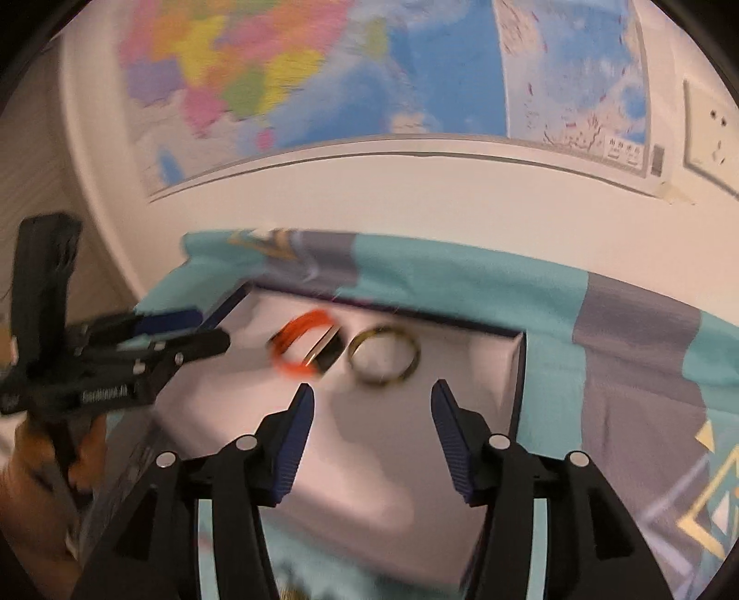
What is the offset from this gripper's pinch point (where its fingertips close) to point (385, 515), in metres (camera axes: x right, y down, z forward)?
(0.008, 0.086, 0.017)

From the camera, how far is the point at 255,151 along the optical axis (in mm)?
304

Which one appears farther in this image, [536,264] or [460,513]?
[536,264]

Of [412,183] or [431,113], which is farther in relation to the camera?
[412,183]

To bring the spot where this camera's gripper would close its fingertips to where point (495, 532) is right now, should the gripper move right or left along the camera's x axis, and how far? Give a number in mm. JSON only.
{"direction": "right", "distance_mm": 25}

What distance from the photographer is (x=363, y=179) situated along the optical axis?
10.86 inches

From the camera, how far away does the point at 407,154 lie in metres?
0.237

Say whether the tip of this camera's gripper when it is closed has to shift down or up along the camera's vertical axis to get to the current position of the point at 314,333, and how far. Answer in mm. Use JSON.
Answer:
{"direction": "up", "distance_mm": 23}

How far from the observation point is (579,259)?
21.6 centimetres

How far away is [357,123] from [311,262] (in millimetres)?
193

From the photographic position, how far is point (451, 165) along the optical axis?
22.5 cm

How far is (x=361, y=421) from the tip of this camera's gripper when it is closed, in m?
0.080

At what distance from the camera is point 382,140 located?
236mm

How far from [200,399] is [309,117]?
12.37 inches

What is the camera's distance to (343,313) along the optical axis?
0.268 meters

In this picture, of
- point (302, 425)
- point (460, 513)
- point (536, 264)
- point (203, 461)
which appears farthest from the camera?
point (536, 264)

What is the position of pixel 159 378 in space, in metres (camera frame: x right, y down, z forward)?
(-0.115, 0.032, 0.119)

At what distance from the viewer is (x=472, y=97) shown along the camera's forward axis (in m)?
0.172

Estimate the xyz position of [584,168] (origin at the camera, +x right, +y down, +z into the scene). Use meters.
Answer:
(0.181, -0.128, 0.162)

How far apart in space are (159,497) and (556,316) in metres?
0.313

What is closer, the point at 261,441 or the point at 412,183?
the point at 261,441

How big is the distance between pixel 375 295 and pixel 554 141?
0.830ft

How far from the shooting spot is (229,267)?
439 millimetres

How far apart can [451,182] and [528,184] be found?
0.074m

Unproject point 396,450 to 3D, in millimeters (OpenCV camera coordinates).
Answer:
(17, 90, 178)

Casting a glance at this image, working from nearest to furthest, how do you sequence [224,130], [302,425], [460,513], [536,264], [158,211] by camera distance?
[302,425] → [460,513] → [536,264] → [224,130] → [158,211]

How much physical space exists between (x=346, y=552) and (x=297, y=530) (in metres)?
0.036
